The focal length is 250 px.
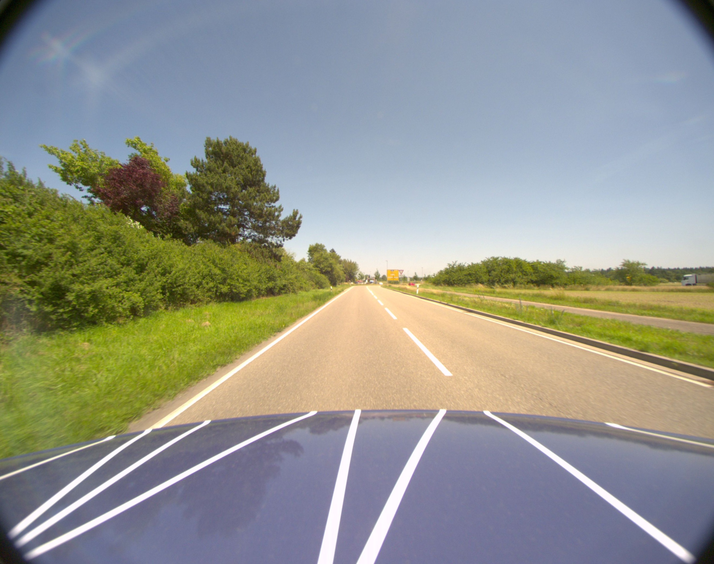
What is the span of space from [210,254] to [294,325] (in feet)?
26.1

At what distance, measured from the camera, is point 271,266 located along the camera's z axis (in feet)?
65.7

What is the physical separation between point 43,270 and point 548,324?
48.9 feet

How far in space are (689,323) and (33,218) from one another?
70.2ft

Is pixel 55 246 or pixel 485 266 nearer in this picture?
pixel 55 246

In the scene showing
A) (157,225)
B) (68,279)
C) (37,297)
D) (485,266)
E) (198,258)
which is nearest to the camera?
(37,297)

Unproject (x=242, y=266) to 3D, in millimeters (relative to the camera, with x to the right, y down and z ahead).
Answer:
(-7291, -1156, 15799)

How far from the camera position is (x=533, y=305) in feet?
50.7

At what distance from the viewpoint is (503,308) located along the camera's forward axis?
12.9 meters

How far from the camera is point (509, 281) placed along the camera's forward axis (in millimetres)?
61060

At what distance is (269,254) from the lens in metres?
22.7

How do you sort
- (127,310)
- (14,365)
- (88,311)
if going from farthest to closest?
(127,310), (88,311), (14,365)

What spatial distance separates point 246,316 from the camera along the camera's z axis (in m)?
11.2

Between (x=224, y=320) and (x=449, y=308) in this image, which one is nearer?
(x=224, y=320)

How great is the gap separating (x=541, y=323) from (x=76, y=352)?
13.4 m

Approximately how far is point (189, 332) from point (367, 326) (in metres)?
5.74

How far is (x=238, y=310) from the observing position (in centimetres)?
1272

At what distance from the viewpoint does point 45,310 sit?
604 centimetres

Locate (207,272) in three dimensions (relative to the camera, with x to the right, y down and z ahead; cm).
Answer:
(-761, -64, 1262)

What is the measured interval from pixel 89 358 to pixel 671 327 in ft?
54.0

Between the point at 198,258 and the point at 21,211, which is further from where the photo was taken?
the point at 198,258

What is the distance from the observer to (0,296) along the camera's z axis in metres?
5.30

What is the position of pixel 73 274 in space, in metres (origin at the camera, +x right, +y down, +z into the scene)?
(-7.69, -0.26, 6.76)
